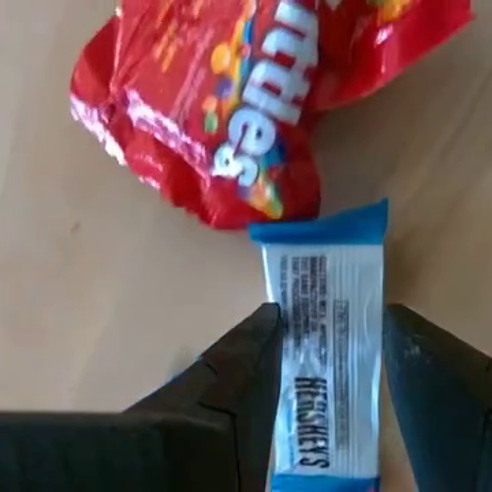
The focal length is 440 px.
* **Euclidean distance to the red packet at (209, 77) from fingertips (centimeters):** 6
